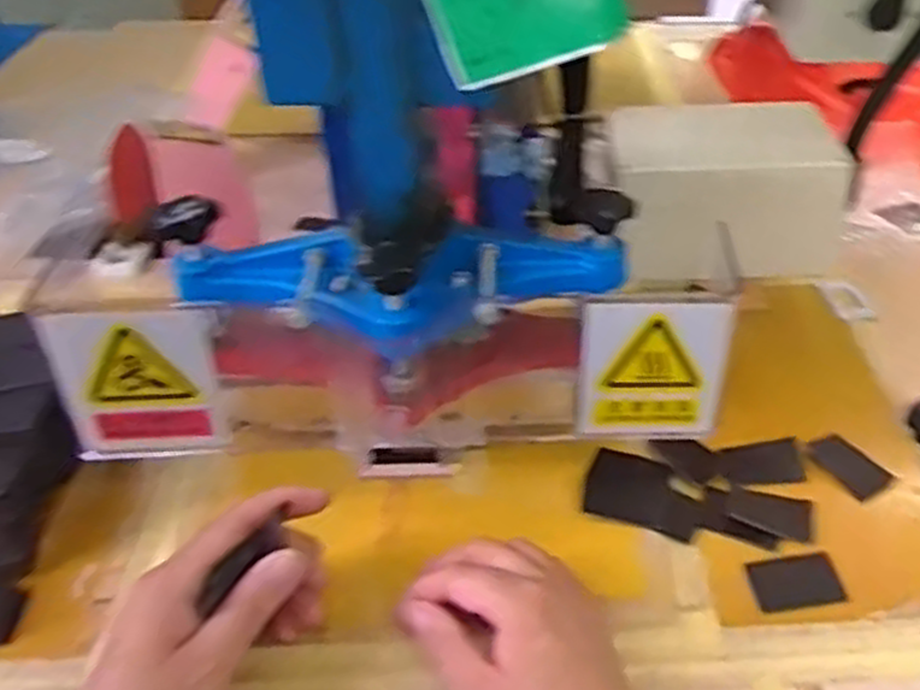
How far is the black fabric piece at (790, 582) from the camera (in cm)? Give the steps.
Edges: (752, 591), (839, 577)
Physical size ≈ 5.3 cm
Apparent size = √((839 − 752)² + (591 − 577)²) = 88 px
Focal length ≈ 890 px
Depth = focal length × physical size / apparent size = 890 × 5.3 / 88 = 53.6 cm
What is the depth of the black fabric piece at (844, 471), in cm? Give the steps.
Edges: (817, 438), (881, 492)
Physical size ≈ 5.7 cm
Apparent size = √((881 − 817)² + (492 − 438)²) = 84 px
Depth = focal length × physical size / apparent size = 890 × 5.7 / 84 = 60.4 cm
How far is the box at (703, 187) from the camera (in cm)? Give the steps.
Edges: (606, 162), (852, 162)
Physical size ≈ 17.7 cm
Apparent size = 852 − 606 = 246 px
Depth = focal length × physical size / apparent size = 890 × 17.7 / 246 = 64.0 cm
